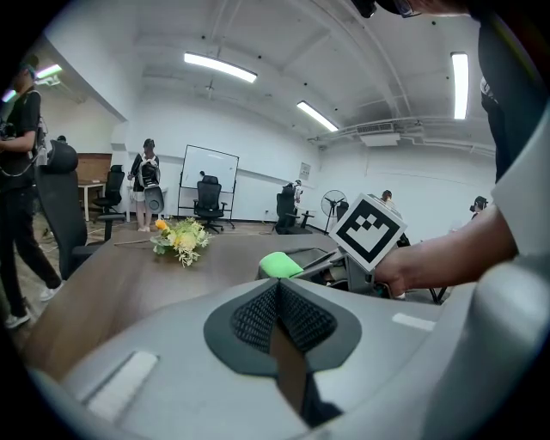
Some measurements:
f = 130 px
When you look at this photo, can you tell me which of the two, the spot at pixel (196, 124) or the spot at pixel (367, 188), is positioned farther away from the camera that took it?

The spot at pixel (367, 188)

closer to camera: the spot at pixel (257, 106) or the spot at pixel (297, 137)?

The spot at pixel (257, 106)

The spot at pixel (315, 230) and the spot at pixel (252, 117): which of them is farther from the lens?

The spot at pixel (315, 230)

